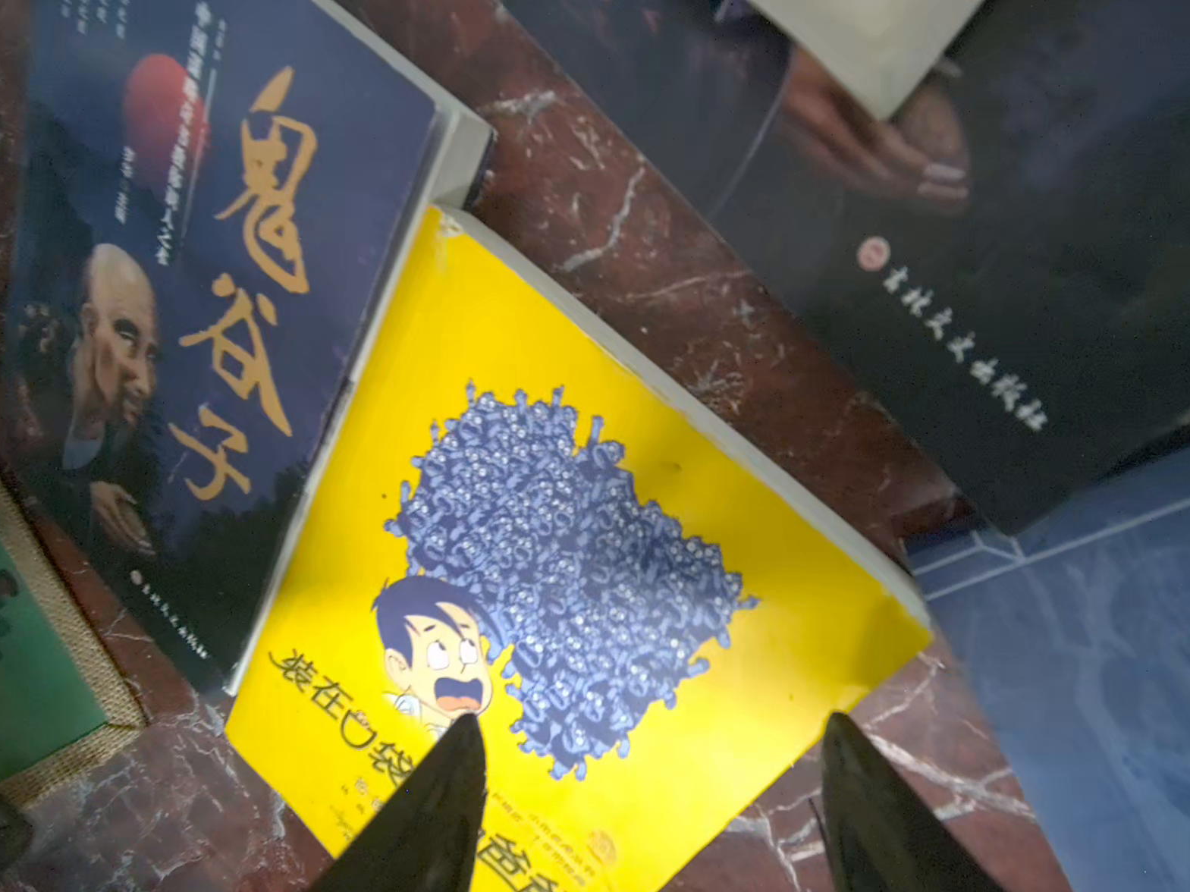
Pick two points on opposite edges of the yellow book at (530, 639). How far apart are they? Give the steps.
Actual size ≈ 14.4 cm
Edge pixels: (324, 468), (738, 811)
Size in the image = √((738 - 324)² + (811 - 468)²) = 538 px
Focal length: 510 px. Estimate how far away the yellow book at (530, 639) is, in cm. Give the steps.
Depth = focal length × actual size / size in the image = 510 × 14.4 / 538 = 13.7 cm
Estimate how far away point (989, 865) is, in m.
0.127
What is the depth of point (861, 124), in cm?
8.9
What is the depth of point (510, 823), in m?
0.155
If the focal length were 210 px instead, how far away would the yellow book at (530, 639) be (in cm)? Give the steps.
Depth = focal length × actual size / size in the image = 210 × 14.4 / 538 = 5.6 cm
